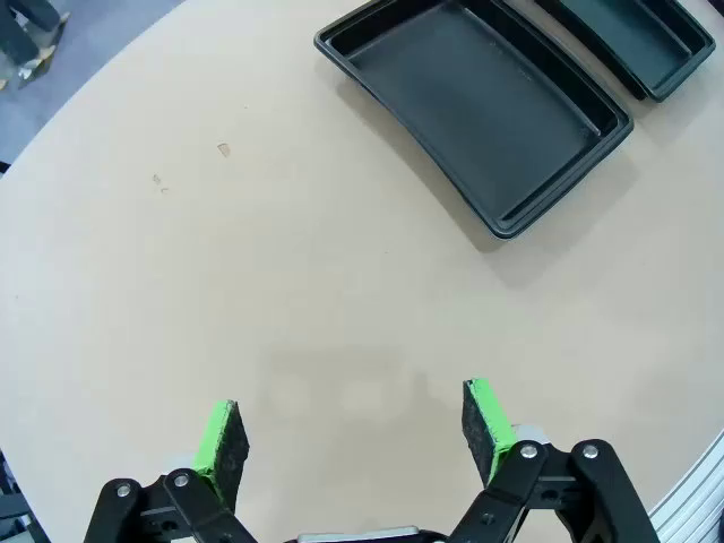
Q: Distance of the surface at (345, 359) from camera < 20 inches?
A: Yep.
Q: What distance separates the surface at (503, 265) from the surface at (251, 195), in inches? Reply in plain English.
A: The vector from the surface at (503, 265) to the surface at (251, 195) has a length of 6.9 inches.
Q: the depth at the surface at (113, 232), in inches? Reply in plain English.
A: In this image, the depth of the surface at (113, 232) is roughly 10.9 inches.
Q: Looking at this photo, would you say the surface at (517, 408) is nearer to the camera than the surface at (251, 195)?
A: Yep.
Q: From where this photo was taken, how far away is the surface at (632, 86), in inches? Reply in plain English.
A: From the lens, the surface at (632, 86) is about 9.5 inches away.
